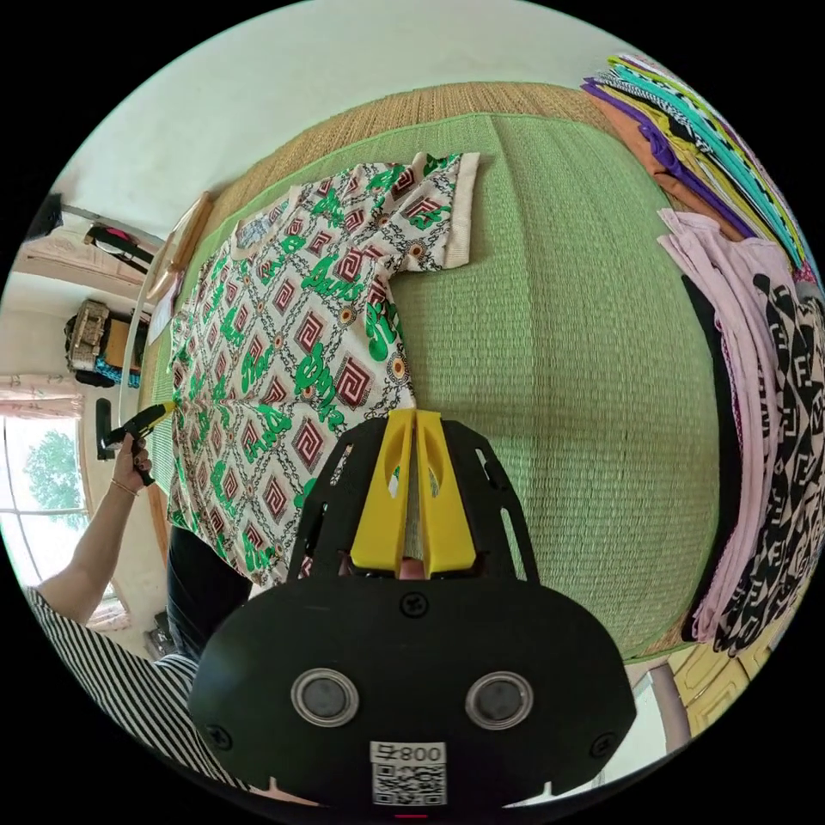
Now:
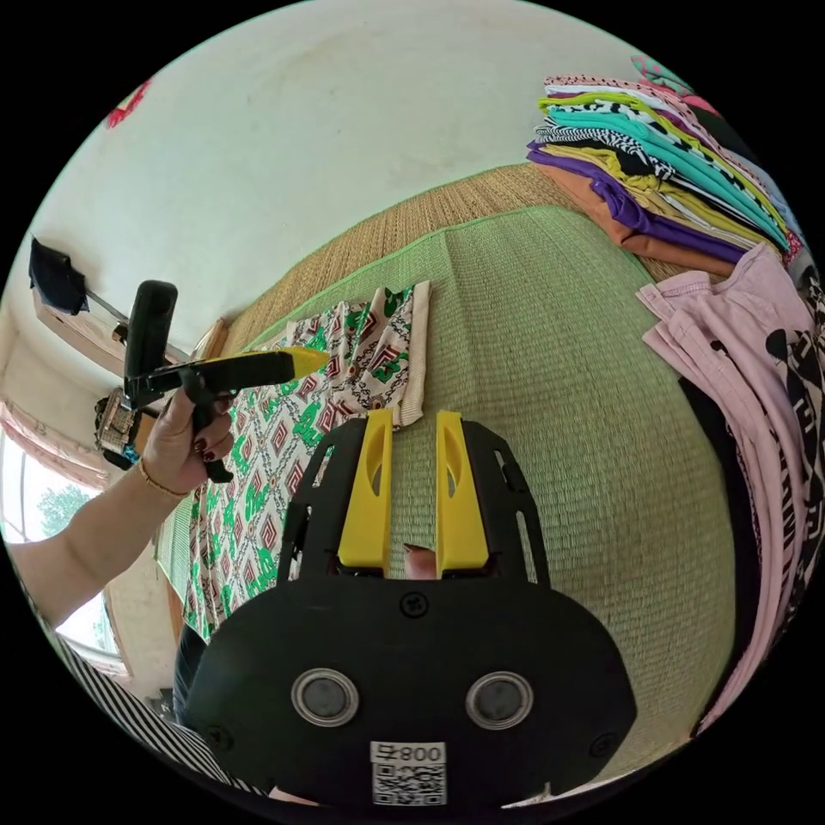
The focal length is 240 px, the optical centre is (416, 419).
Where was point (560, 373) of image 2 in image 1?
[594, 246]
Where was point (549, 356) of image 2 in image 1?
[586, 231]
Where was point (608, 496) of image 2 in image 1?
[626, 346]
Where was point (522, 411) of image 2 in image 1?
[561, 264]
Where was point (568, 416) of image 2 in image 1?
[598, 278]
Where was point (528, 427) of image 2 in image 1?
[565, 277]
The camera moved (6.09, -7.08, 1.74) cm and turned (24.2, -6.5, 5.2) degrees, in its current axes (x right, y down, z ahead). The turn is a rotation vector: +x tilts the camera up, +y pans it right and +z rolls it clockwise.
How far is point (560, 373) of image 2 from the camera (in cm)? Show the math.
Same point in image 1: (594, 246)
Lens distortion: too large to triangulate
Depth by eye: about 18.5 cm
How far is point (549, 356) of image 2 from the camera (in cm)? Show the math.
Same point in image 1: (586, 231)
Lens distortion: too large to triangulate
Depth by eye: about 19.5 cm
